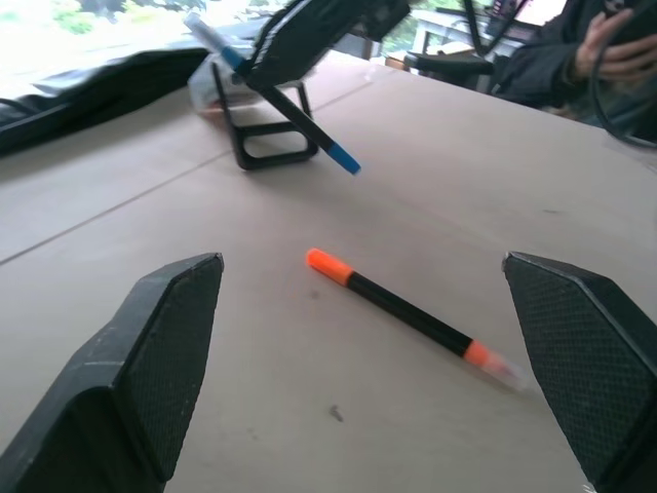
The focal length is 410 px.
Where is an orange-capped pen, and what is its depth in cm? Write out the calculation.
Pixel: (464, 346)
Edge pixels: (308, 253), (524, 382)
Span in the image = sqrt((524 - 308)^2 + (382 - 253)^2) = 252 px
Real span: about 14.0 cm
Distance = focal length * real span / span in the image = 410 * 14.0 / 252 = 22.8 cm
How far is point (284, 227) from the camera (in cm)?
28.6
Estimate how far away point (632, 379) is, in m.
0.060
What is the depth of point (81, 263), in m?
0.233
